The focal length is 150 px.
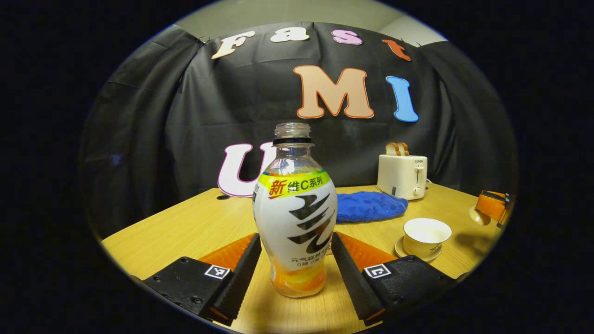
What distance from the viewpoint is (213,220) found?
35.9cm

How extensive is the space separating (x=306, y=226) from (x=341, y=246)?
0.054 m

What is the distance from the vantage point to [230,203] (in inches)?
20.23

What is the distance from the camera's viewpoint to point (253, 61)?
23.38 inches

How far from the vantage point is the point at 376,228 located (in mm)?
287

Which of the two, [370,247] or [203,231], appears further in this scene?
[203,231]

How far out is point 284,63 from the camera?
1.919 feet

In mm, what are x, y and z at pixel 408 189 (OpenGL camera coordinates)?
(383, -79, -417)

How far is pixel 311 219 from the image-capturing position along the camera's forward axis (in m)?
0.090

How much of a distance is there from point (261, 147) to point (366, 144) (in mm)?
522

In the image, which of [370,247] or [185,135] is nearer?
[370,247]

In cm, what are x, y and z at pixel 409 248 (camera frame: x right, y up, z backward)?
(17.1, -13.9, -15.1)

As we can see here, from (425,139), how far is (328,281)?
2.864 ft

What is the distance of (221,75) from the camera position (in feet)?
2.060

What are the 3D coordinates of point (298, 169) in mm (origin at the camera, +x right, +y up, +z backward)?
(-1, 1, -99)

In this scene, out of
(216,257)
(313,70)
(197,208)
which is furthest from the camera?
(313,70)

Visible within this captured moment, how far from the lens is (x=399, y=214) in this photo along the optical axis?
0.320m

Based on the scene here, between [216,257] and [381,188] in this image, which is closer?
[216,257]

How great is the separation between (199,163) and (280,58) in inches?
31.94

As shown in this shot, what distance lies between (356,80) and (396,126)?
1.094ft

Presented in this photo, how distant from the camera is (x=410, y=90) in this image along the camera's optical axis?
539 millimetres

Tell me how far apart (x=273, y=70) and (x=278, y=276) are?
34.28 inches

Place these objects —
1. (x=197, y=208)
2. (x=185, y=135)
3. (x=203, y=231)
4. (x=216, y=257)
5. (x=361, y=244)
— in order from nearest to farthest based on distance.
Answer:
(x=216, y=257)
(x=361, y=244)
(x=203, y=231)
(x=197, y=208)
(x=185, y=135)
